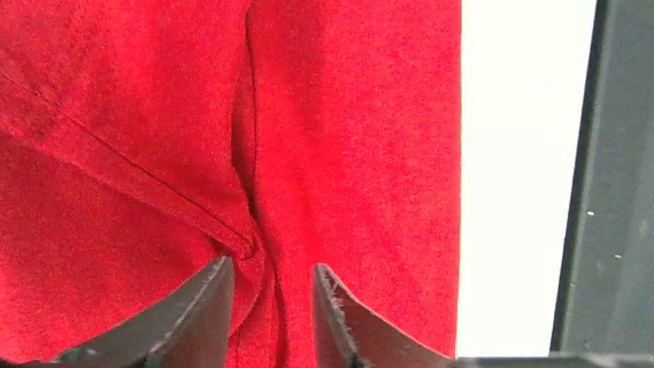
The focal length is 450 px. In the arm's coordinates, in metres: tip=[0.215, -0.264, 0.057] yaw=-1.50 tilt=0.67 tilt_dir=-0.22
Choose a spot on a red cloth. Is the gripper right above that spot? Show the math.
Red cloth: at (145, 109)
Going straight down, the gripper lands at: (254, 241)
Gap right in the picture: about -0.039 m
Gap up in the picture: about 0.052 m
Picture right, in the arm's axes = (cos(yaw), sin(yaw)) = (cos(-1.50), sin(-1.50)) = (0.071, -0.997)
Picture up, in the arm's axes = (-sin(yaw), cos(yaw)) = (0.997, 0.071)
Move = gap right * picture right + gap up * picture up = -0.039 * (0.071, -0.997) + 0.052 * (0.997, 0.071) = (0.049, 0.043) m
New position = tip + move = (0.215, -0.264) + (0.049, 0.043) = (0.264, -0.221) m
Length of the move = sqrt(0.049^2 + 0.043^2) = 0.065 m
Lined up (within 0.02 m)? 0.065 >= 0.02, so no
